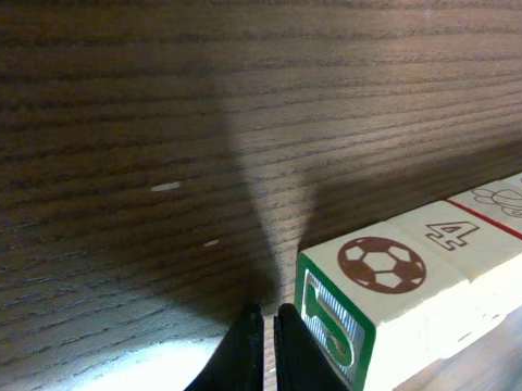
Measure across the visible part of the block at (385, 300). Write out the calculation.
Actual size ≈ 3.9 cm
Endpoints: (344, 236), (426, 364)
Size in the image = sqrt((426 - 344)^2 + (364 - 236)^2) = 152 px
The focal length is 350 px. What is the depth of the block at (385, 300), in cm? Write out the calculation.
Distance = focal length * actual size / size in the image = 350 * 3.9 / 152 = 9.0 cm
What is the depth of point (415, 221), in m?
0.109
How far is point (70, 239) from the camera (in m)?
0.063
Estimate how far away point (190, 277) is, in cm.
8.0
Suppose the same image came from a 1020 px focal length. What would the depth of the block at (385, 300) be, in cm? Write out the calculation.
Distance = focal length * actual size / size in the image = 1020 * 3.9 / 152 = 26.2 cm
